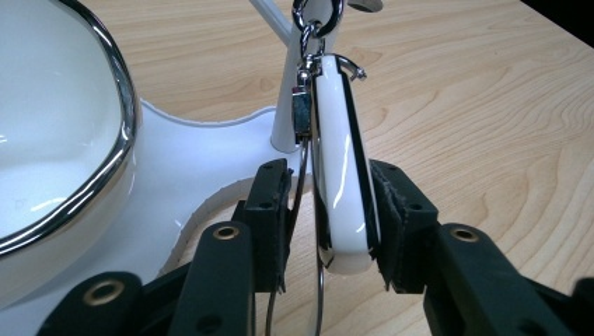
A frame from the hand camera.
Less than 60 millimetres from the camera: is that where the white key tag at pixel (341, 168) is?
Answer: nope
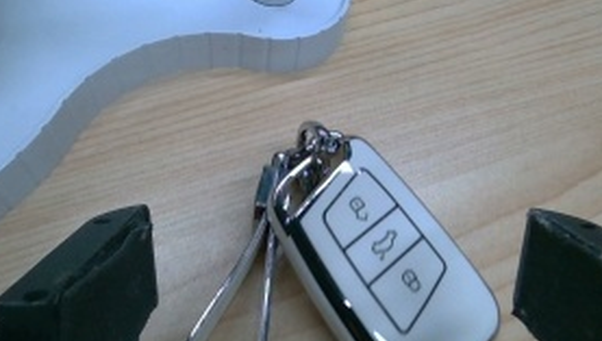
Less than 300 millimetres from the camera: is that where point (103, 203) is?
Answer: yep
